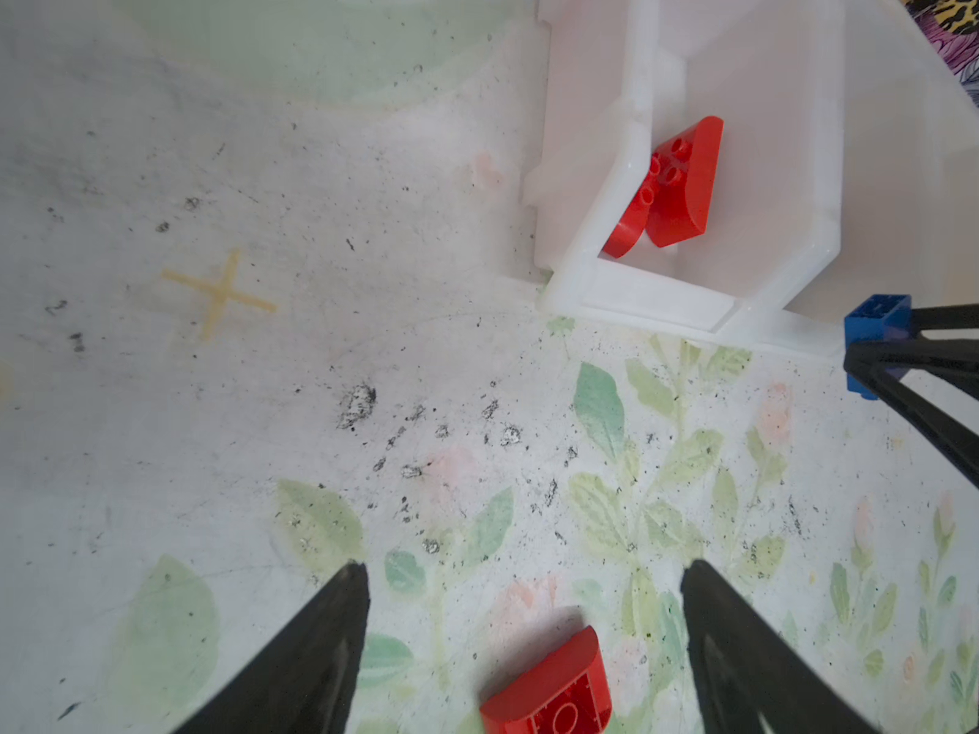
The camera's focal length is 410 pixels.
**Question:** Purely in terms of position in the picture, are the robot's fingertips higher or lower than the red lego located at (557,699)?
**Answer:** Higher

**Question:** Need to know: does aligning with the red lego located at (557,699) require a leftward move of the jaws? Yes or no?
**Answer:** No

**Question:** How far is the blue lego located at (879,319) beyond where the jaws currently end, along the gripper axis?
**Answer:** 11.9 centimetres

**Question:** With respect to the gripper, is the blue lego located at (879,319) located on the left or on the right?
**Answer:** Right

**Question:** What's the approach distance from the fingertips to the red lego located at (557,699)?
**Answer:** 3.5 centimetres

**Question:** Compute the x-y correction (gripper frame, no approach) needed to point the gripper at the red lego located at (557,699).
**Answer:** Right 1.2 centimetres, down 12.0 centimetres

